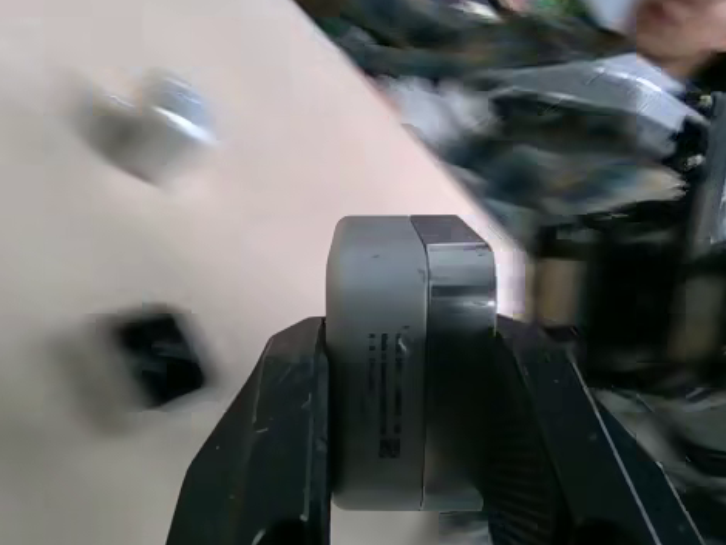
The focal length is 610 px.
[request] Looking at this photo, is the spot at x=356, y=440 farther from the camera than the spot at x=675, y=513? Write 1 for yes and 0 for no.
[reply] 1
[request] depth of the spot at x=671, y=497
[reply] 6.2 centimeters
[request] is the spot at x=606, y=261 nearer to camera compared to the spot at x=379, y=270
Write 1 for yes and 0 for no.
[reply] 0
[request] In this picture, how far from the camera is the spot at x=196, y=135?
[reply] 31.7 centimeters
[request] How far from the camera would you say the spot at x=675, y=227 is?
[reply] 13.6 centimeters
